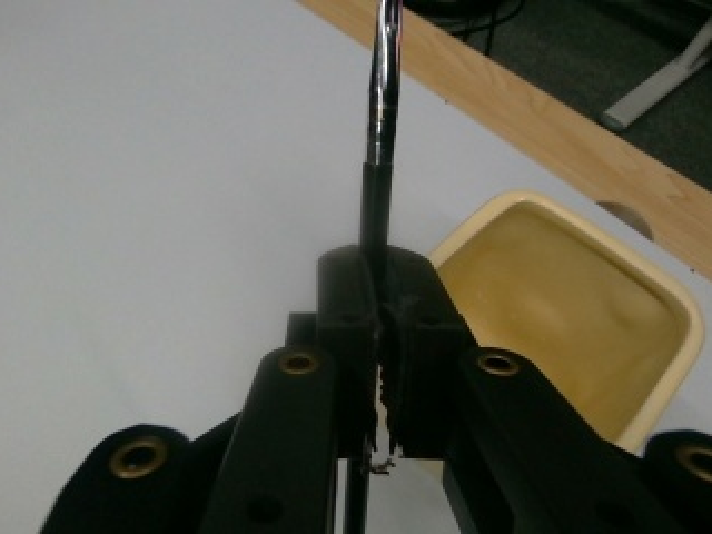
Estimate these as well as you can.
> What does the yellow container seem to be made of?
Plastic
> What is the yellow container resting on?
A white tabletop
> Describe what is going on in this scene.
A black gripper holds a thin rod with a shiny metal part and a dark part above a white table. A yellow container with rounded corners sits to the right. Beyond the table's wood-look edge, a dark floor and some cables can be seen.
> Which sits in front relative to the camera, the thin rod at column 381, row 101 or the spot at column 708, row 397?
the thin rod at column 381, row 101
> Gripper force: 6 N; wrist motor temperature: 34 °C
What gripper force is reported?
6 N
